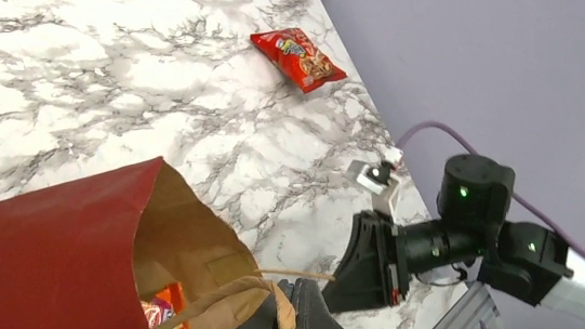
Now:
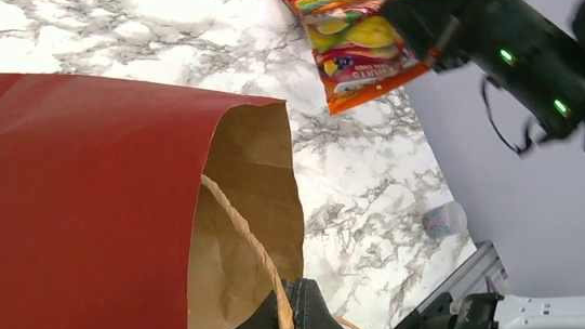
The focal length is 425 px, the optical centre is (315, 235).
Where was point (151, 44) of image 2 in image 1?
[145, 114]
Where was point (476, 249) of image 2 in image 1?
[467, 288]
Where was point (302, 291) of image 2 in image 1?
on the gripper
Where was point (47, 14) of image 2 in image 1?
[45, 94]
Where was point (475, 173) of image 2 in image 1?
hidden
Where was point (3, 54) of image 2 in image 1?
[3, 136]
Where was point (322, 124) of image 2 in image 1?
[312, 178]
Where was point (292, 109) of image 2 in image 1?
[282, 166]
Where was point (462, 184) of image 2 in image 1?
hidden
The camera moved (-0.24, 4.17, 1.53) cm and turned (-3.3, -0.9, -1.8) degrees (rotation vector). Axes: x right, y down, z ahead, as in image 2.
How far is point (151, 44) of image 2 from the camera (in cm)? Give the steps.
Same point in image 1: (145, 114)
Lens distortion: small
Corrected for the turn = (145, 114) rotated by (3.3, 0.9, 1.8) degrees = (154, 83)
Parallax in y = 83 − 44 = 39 px
Pixels from centre = 83 − 235 = -152 px
Depth = (focal length × move down − pixels from centre × move ahead) / parallax = (425 × 4.17 − (-152) × 1.53) / 39 = (1772.25 − (-232.56)) / 39 = 2004.81 / 39 = 51.4 cm
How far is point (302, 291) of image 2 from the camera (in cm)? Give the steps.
Same point in image 1: it moves with the camera, so can't triangulate
Estimated depth ≈ 12.8 cm
